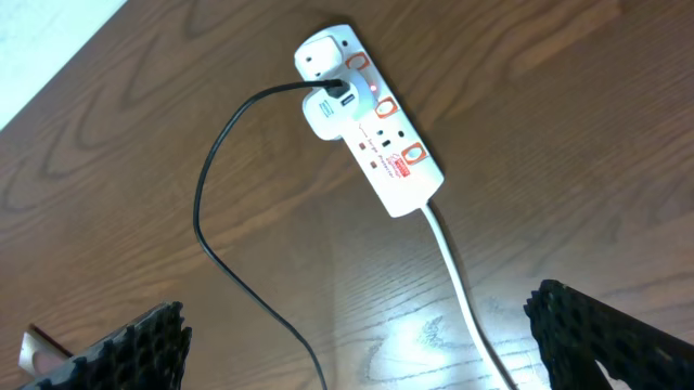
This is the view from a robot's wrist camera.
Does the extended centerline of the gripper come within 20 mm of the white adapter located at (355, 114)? yes
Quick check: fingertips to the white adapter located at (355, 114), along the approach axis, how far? 261 mm
